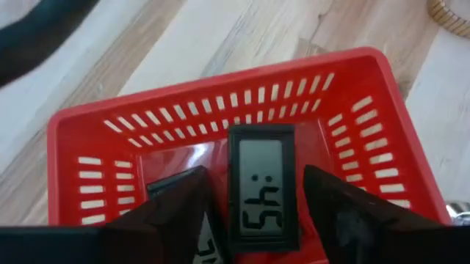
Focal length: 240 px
Input: You're trying to reach the red bin near (367, 139). Move left or right?
[a] right
[b] left
Output: [a]
Input: Along the gripper's pointing direction, how far is the fingertip plane from the red bin near (367, 139)?
[a] 7.0 centimeters
[b] 14.0 centimeters
[c] 3.5 centimeters
[d] 1.7 centimeters
Output: [d]
Input: Point the gripper at the red bin near (367, 139): going by the camera picture, up or down?
[a] up
[b] down
Output: [a]
